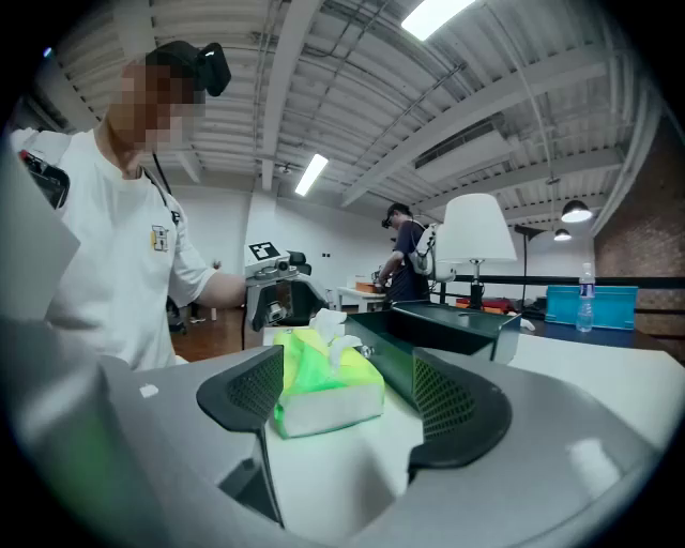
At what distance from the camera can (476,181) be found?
2.598 meters

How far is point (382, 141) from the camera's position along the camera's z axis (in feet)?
7.196

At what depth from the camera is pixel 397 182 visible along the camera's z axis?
3.248m

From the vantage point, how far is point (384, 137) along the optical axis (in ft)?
6.873

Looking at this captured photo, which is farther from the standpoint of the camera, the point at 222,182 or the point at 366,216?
the point at 366,216

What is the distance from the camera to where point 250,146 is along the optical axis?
222.7 centimetres

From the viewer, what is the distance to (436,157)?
6.787 ft

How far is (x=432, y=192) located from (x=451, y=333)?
4.249 m

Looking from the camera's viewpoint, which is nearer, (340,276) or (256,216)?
(256,216)

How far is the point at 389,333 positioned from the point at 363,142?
9.705 ft

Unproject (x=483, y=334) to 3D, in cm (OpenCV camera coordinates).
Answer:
(18.9, 8.8, 17.1)

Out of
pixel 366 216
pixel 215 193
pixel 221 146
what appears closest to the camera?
pixel 221 146

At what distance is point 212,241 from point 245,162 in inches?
72.79

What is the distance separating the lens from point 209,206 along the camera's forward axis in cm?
288.8

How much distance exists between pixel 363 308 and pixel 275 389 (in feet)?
4.318

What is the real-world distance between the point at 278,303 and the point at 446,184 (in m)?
4.108

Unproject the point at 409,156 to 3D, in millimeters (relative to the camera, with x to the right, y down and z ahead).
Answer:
(987, -1723, 2060)

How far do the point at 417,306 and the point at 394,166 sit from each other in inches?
108.80

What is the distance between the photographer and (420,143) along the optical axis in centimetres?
178.5

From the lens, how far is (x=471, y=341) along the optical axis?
18.7 cm

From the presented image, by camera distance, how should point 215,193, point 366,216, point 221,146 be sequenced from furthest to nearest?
point 366,216
point 215,193
point 221,146

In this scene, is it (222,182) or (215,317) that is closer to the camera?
(215,317)

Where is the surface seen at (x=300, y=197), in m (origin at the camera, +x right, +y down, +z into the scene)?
(-1.092, -1.795, 3.715)
